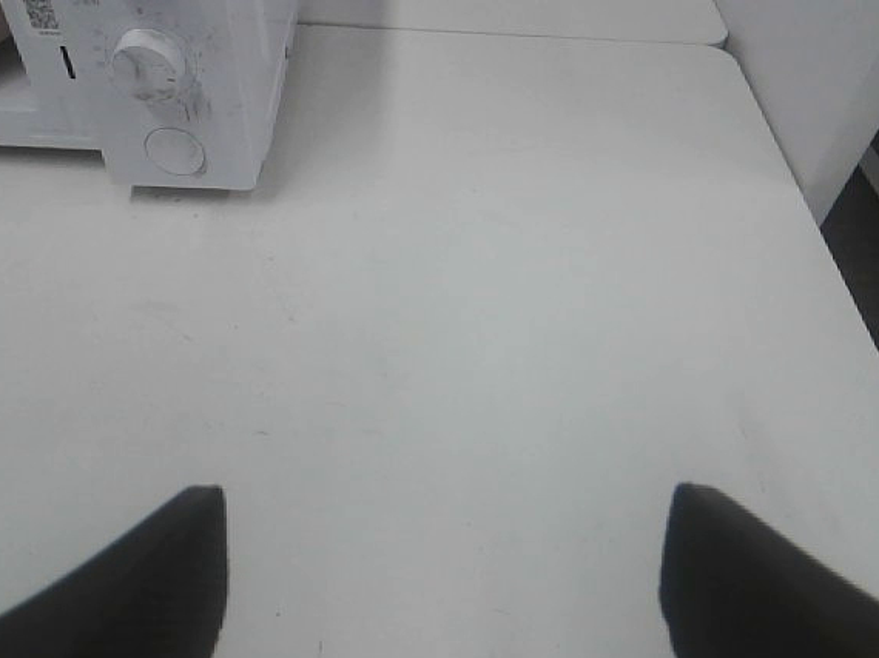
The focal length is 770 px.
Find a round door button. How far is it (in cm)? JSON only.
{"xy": [173, 150], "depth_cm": 48.0}
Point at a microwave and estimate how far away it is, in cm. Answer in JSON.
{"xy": [165, 85], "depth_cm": 42.8}
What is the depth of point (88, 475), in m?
0.388
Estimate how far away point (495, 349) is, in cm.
45.2
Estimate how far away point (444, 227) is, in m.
0.518
